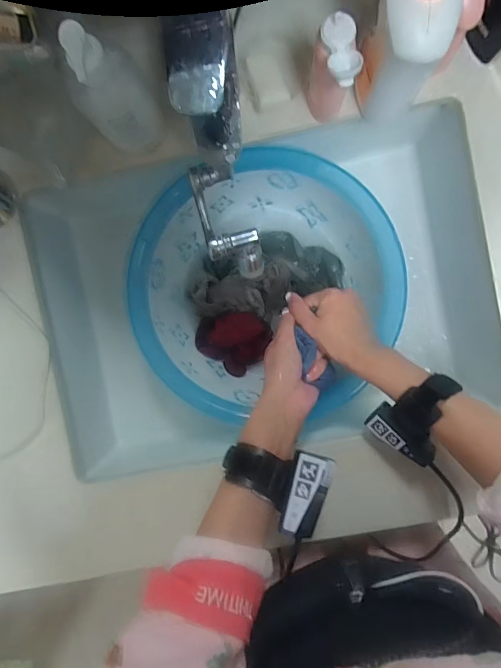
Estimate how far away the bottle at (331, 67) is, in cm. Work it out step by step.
Opposite edges: (345, 12), (323, 123)
Real span: about 10.6 cm
Apparent span = sqrt((345 - 323)^2 + (123 - 12)^2) = 113 px
Focal length: about 420 px
Depth = focal length * real span / apparent span = 420 * 10.6 / 113 = 39.4 cm
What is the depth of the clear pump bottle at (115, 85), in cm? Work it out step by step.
Opposite edges: (69, 17), (139, 153)
Real span: about 13.8 cm
Apparent span = sqrt((139 - 69)^2 + (153 - 17)^2) = 153 px
Depth = focal length * real span / apparent span = 420 * 13.8 / 153 = 37.9 cm
